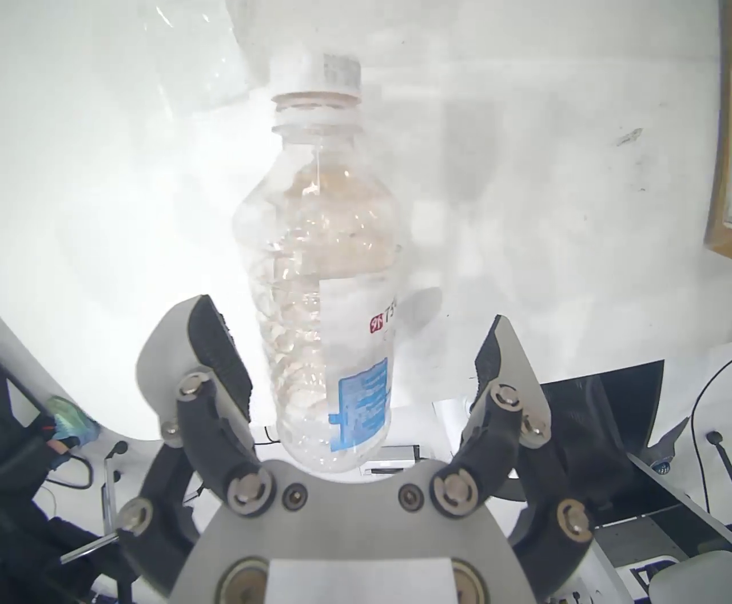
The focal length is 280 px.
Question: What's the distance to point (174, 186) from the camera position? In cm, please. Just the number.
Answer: 13.8

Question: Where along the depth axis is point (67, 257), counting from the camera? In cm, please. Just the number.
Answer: 16.2

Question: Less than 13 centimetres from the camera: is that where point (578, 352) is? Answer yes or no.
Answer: No.

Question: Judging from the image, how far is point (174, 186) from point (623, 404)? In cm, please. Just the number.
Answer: 86.8

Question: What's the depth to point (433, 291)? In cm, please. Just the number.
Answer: 16.0

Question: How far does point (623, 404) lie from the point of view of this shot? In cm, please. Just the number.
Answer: 57.4

